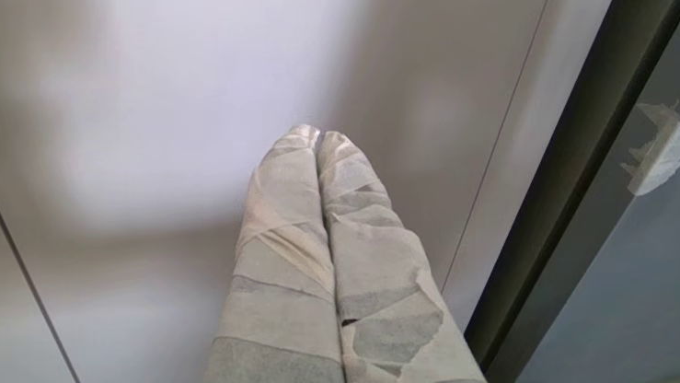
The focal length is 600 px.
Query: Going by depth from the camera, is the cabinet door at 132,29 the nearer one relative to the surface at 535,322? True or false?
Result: true
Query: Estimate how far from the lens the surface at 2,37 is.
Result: 36.7 centimeters
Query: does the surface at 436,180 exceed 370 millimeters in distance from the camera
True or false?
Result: true
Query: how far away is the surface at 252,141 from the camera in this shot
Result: 51.2 centimeters
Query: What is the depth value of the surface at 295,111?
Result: 50.7 centimeters
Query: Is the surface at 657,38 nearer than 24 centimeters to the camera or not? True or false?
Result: false
